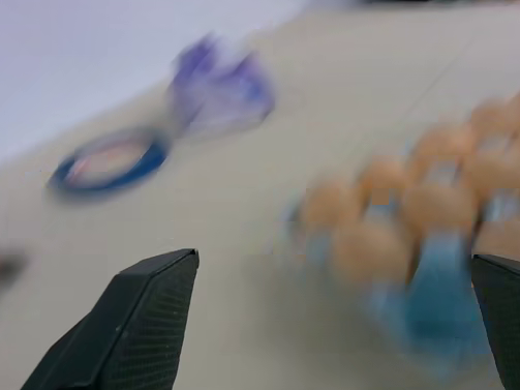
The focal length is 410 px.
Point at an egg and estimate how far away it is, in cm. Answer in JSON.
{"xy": [371, 252], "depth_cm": 18.9}
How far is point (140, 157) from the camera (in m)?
0.43
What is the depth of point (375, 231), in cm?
19.4
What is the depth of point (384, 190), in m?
0.23
